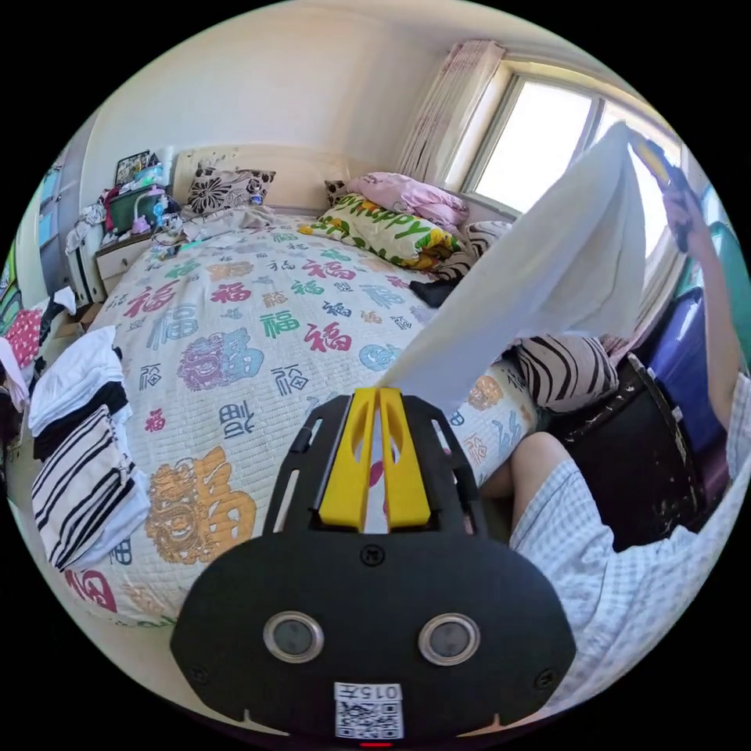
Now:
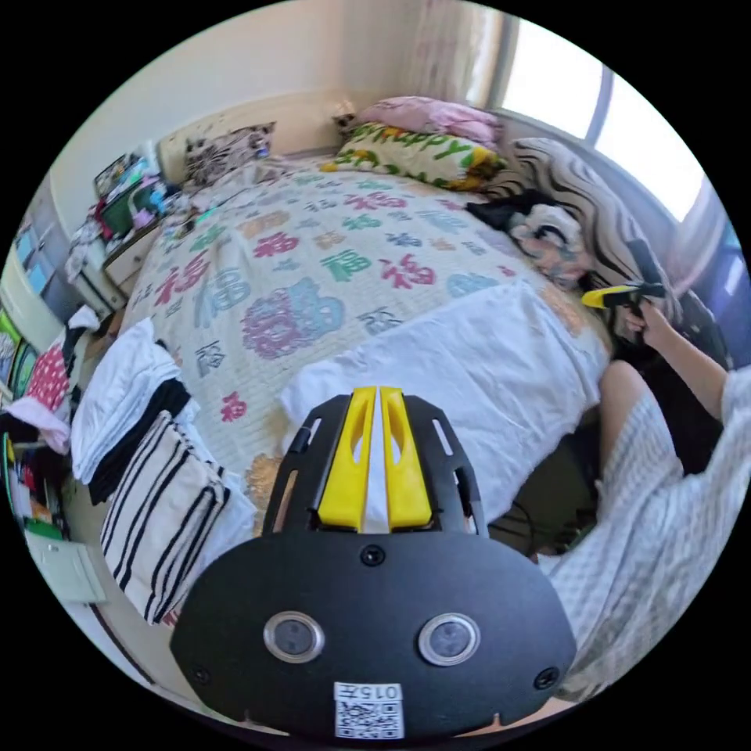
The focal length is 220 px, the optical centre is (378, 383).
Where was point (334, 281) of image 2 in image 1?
[264, 335]
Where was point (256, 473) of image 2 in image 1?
[159, 479]
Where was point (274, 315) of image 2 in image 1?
[208, 354]
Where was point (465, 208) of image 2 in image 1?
[408, 286]
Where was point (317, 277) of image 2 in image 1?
[251, 329]
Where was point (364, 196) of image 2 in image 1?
[322, 264]
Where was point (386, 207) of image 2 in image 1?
[335, 277]
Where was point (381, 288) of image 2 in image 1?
[300, 348]
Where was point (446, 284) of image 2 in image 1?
[359, 352]
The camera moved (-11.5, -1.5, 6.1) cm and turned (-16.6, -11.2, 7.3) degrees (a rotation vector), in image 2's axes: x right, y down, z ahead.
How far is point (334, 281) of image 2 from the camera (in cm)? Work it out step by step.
Match in image 1: (264, 335)
Lens distortion: too large to triangulate
Depth by eye ≈ 43.6 cm
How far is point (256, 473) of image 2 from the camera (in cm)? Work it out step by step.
Match in image 1: (159, 479)
Lens distortion: too large to triangulate
Depth by eye ≈ 28.0 cm
